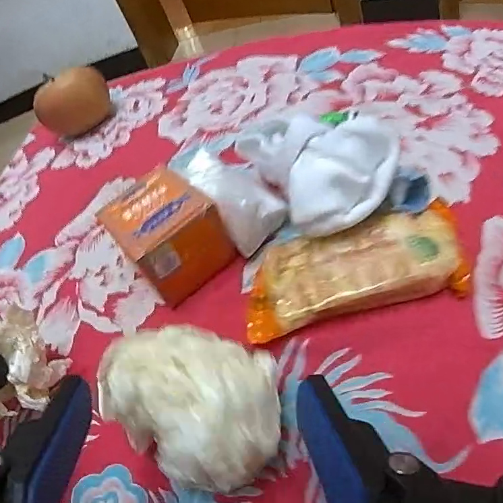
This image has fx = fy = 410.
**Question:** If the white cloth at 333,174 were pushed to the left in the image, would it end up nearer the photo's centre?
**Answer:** yes

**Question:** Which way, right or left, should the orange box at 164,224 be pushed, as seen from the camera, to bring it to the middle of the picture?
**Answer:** right

